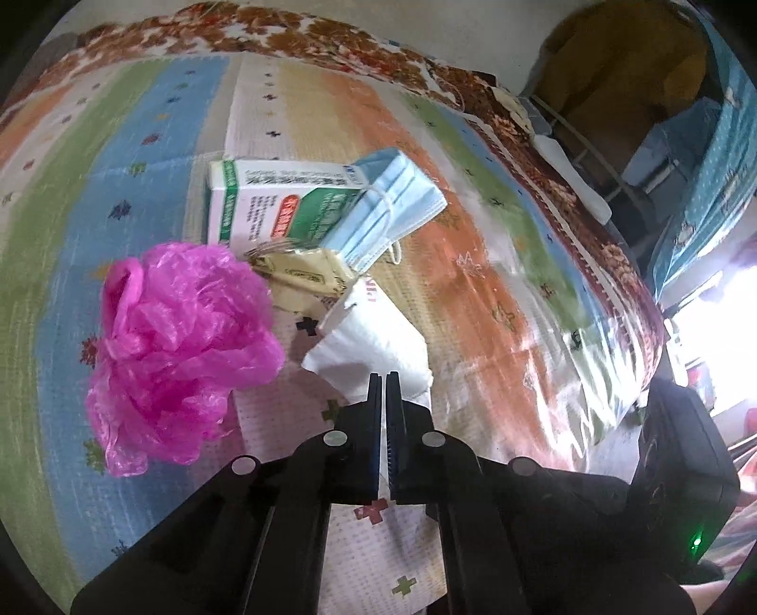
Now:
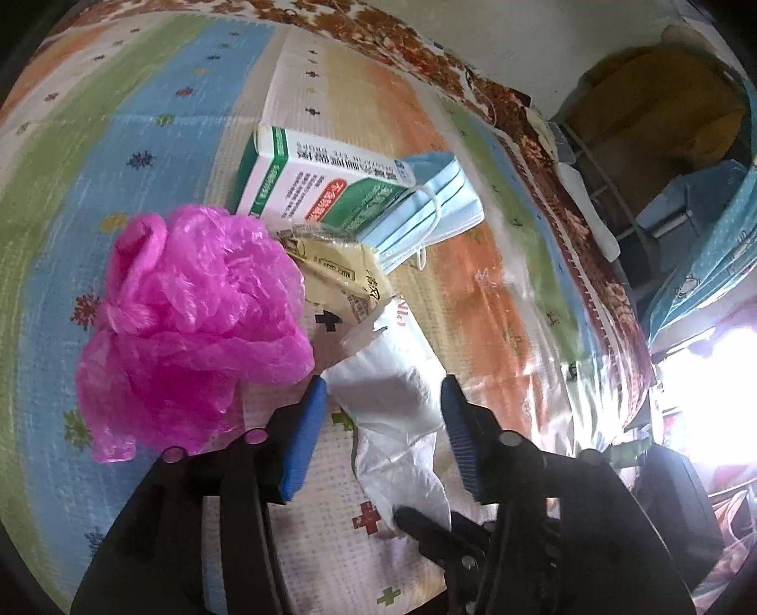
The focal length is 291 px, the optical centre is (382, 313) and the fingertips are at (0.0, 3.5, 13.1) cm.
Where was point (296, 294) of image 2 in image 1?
[265, 305]
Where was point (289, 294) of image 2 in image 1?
[259, 306]
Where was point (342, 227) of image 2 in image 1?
[309, 238]
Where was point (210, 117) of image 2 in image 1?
[177, 158]
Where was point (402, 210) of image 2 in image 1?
[357, 212]
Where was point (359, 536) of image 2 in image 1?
[364, 526]
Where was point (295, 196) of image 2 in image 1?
[255, 218]
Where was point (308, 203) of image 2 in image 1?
[269, 222]
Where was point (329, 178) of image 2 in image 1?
[282, 196]
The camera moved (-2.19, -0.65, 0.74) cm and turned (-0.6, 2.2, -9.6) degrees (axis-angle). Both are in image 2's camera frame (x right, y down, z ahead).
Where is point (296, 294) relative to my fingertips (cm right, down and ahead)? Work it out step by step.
Match in image 1: (265, 305)
Lens distortion: too large to triangulate
Estimated depth ≈ 11.6 cm
Right of the camera ≈ -3.6 cm
Down from the camera ≈ -0.8 cm
From the fingertips = (right, down, depth) - fingertips = (-3.6, -0.8, 11.6) - (0.0, 3.5, 13.1) = (-3.6, -4.3, -1.5) cm
Would the fingertips close on that exact spot? no
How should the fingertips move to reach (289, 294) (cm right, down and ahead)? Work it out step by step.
Match in image 1: (259, 306)
Lens distortion: too large to triangulate
Estimated depth ≈ 11.3 cm
Right of the camera ≈ -3.8 cm
Down from the camera ≈ -0.7 cm
From the fingertips = (right, down, depth) - fingertips = (-3.8, -0.7, 11.3) - (0.0, 3.5, 13.1) = (-3.8, -4.2, -1.8) cm
Would the fingertips close on that exact spot? no
